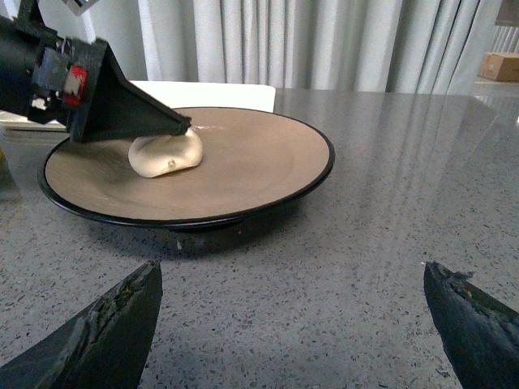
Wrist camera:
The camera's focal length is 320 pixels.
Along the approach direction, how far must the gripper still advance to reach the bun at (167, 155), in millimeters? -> 161 millimeters
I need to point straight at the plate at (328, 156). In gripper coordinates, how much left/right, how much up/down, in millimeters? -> 42 millimeters right; 23 millimeters down
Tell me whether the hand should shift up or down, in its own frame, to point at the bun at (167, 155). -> down
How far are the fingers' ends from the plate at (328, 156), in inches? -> 6.1 inches
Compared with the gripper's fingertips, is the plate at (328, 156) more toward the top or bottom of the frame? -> top
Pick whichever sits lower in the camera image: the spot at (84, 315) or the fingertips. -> the spot at (84, 315)
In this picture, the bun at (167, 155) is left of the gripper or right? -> left
